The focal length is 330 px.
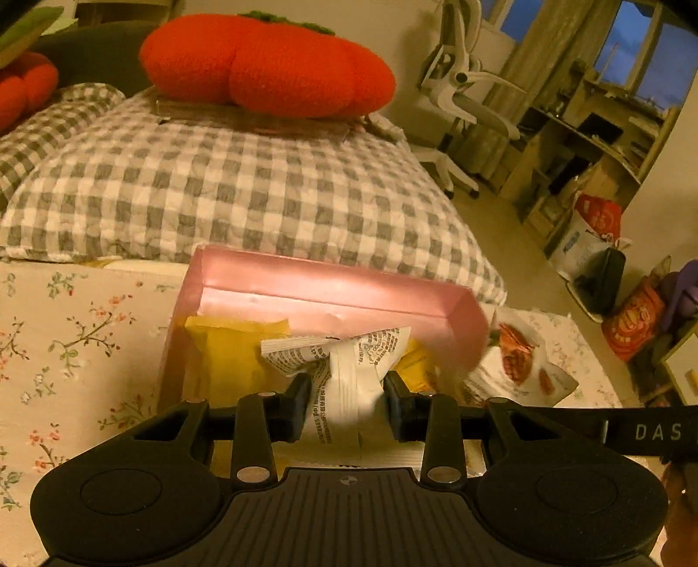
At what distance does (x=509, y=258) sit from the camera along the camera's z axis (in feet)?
4.508

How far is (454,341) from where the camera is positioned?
1.027 ft

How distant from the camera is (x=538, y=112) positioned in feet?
5.373

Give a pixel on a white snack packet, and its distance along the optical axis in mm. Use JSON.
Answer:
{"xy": [349, 374], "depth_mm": 132}

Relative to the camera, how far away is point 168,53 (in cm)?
23.7

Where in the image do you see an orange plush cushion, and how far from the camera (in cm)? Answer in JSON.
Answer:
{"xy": [271, 65], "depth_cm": 26.1}

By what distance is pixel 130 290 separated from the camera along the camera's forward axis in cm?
22.5

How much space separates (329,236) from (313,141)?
6.38 inches

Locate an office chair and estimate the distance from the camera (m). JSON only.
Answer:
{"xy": [458, 96], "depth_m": 1.228}

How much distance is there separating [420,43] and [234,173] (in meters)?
2.025

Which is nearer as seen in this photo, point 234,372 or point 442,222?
point 234,372

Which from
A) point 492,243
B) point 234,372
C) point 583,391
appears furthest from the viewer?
point 492,243

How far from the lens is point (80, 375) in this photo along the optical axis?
165mm

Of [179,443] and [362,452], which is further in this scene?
[362,452]

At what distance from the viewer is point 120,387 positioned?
17.4cm

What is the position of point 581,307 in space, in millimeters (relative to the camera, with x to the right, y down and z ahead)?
(1130, 28, 1302)

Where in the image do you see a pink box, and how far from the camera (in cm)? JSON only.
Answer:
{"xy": [305, 279], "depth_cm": 27.6}

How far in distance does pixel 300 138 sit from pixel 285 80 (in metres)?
0.093

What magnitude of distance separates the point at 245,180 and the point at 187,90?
150 millimetres

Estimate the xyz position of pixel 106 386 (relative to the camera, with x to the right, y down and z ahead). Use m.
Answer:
(-0.165, 0.058, 0.170)

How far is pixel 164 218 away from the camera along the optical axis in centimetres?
23.8

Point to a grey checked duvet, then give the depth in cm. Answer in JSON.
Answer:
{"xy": [244, 187], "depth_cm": 26.7}
